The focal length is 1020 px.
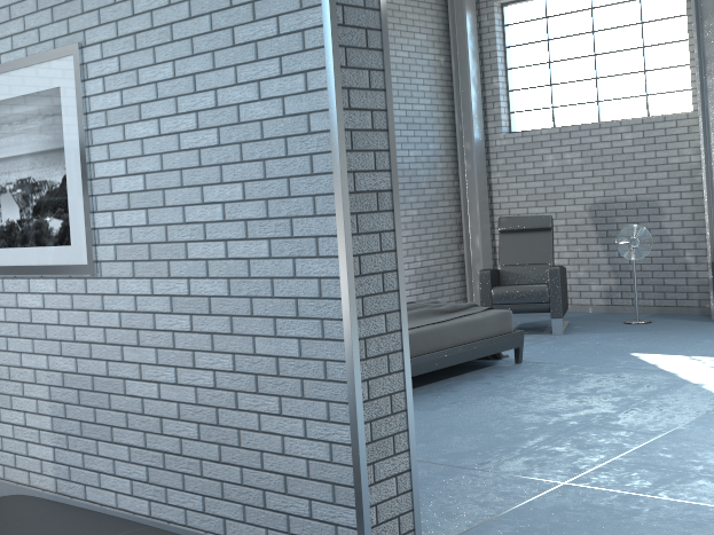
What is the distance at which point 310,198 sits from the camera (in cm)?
354

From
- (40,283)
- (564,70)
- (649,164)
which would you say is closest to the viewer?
(40,283)

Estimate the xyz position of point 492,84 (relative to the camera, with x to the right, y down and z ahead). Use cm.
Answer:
(154, -209, 1153)

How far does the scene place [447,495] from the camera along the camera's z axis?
4634 mm

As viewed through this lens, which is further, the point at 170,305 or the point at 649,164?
the point at 649,164

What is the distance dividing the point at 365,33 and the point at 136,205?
1.27m

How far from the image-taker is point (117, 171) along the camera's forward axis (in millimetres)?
4249

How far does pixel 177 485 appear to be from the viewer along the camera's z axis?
4161mm

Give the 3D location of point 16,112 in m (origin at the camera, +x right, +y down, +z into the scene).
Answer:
(-1.60, -0.73, 4.70)

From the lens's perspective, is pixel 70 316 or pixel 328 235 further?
pixel 70 316

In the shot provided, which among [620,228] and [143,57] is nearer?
[143,57]

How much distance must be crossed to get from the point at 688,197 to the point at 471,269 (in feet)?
8.50

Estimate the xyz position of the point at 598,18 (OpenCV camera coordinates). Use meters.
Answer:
(2.58, -2.66, 10.82)

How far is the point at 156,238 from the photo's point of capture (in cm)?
411

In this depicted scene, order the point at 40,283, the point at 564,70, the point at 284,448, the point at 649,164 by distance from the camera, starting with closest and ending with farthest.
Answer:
the point at 284,448 < the point at 40,283 < the point at 649,164 < the point at 564,70

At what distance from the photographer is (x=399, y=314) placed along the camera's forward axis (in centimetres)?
366

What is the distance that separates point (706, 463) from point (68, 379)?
9.86 feet

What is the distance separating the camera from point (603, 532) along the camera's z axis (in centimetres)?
403

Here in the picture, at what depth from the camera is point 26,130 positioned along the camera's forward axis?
465 cm

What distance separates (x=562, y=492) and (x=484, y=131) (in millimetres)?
7551

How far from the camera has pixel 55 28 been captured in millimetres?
4460

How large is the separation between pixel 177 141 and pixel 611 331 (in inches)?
250

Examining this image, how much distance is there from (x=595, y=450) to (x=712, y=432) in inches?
27.9
